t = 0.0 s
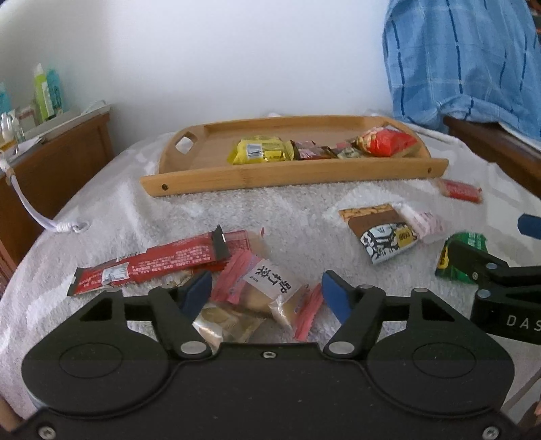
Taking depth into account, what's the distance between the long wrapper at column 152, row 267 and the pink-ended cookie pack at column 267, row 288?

It's about 9.0 centimetres.

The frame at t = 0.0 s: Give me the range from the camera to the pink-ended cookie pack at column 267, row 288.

The pink-ended cookie pack at column 267, row 288 sits about 14.9 centimetres away.

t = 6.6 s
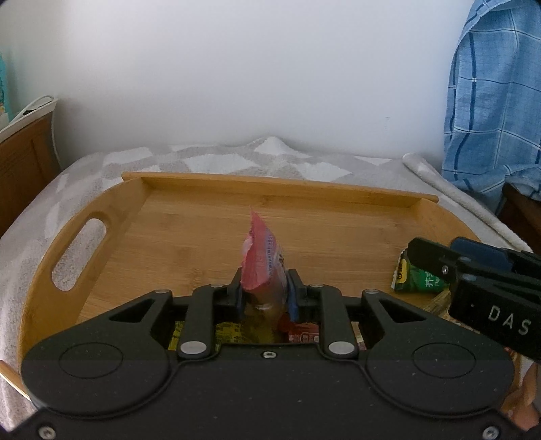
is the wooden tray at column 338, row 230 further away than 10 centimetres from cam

yes

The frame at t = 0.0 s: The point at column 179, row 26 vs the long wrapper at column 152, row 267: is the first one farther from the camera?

yes

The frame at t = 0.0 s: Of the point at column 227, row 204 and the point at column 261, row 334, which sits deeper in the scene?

The point at column 227, row 204 sits farther back.

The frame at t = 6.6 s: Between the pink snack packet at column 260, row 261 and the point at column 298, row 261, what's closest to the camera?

The nearer one is the pink snack packet at column 260, row 261.

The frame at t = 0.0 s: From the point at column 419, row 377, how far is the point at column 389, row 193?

It comes to 24.0 centimetres.

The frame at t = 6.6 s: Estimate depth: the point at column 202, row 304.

Somewhere near 8.3 centimetres.

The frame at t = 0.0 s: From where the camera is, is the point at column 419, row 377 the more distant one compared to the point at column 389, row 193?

no

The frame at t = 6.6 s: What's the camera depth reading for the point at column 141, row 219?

22.2 centimetres.

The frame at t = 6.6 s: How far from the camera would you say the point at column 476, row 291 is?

Somewhere near 7.5 centimetres.

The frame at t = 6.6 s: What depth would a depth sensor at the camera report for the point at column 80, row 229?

I'd estimate 17.1 centimetres.

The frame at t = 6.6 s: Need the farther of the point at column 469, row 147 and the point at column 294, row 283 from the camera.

That's the point at column 469, row 147.

